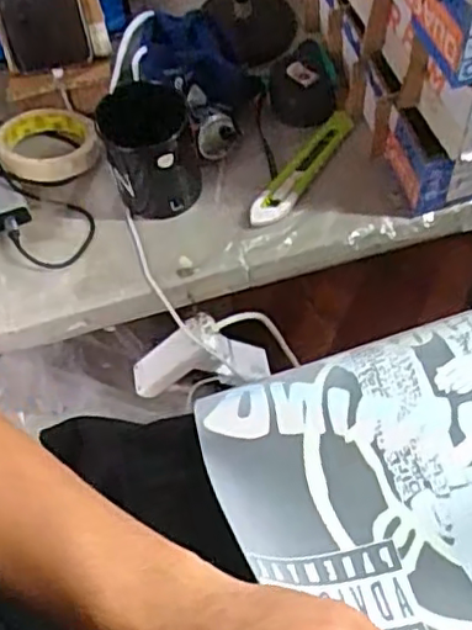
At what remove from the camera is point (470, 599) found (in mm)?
391

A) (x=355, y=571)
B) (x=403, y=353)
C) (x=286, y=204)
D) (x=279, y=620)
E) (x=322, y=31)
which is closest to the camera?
(x=279, y=620)

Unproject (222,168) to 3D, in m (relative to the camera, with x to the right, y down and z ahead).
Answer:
(-0.011, -0.145, 0.746)

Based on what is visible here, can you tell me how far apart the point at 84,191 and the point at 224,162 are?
145 millimetres

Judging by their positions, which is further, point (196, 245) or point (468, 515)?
point (196, 245)

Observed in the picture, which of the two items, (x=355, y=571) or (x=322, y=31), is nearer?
(x=355, y=571)

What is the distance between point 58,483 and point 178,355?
42.6 centimetres

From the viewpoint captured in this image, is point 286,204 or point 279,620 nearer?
point 279,620

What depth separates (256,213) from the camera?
2.294ft

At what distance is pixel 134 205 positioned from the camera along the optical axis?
72.6 centimetres

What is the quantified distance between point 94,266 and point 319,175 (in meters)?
0.238

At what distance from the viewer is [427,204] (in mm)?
674

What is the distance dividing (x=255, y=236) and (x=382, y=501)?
1.105 ft

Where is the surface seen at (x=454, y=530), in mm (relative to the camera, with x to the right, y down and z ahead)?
(128, 126, 411)

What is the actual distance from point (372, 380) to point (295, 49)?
0.441m

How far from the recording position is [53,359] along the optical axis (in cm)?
94.2

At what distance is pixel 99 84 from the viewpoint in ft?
2.529

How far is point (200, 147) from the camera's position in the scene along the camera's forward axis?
0.739 m

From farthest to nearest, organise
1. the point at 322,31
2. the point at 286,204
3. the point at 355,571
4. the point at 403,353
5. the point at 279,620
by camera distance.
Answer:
the point at 322,31
the point at 286,204
the point at 403,353
the point at 355,571
the point at 279,620

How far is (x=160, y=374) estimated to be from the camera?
0.782 meters

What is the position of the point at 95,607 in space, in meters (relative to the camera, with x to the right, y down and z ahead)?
(-0.059, 0.124, 0.306)

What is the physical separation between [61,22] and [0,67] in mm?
106

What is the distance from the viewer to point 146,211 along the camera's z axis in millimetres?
728
